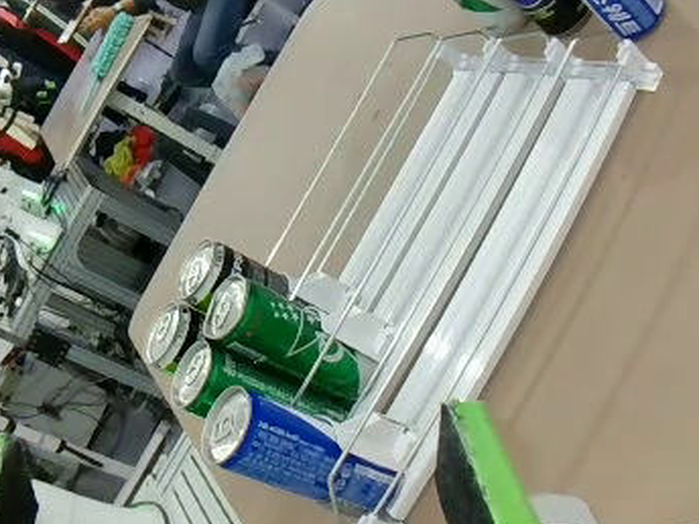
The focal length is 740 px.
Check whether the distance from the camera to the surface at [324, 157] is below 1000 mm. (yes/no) yes
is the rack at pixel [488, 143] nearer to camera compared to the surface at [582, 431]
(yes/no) no
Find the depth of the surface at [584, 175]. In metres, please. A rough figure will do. 0.49 m or so.
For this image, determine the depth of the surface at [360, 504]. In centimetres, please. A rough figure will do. Looks like 47 cm.
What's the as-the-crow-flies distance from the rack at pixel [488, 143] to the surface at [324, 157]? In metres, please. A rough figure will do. About 0.27 m apart.
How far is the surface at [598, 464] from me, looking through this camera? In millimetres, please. 395 mm, roughly.
